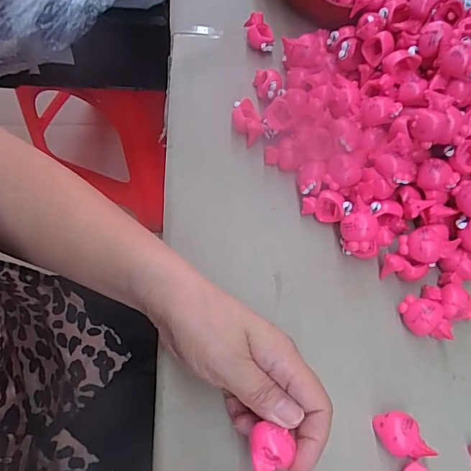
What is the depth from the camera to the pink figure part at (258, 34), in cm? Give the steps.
Edges: (252, 11), (264, 52)
Physical span parallel to the image plane ≈ 4.0 cm
Span in pixels = sqrt((264 - 252)^2 + (52 - 11)^2) = 43 px
Focal length ≈ 430 px
Distance = focal length * physical span / span in pixels = 430 * 4.0 / 43 = 40.0 cm
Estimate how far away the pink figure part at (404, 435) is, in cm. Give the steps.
Edges: (373, 418), (436, 456)
Physical span parallel to the image plane ≈ 4.6 cm
Span in pixels = sqrt((436 - 373)^2 + (456 - 418)^2) = 74 px
Distance = focal length * physical span / span in pixels = 430 * 4.6 / 74 = 26.7 cm
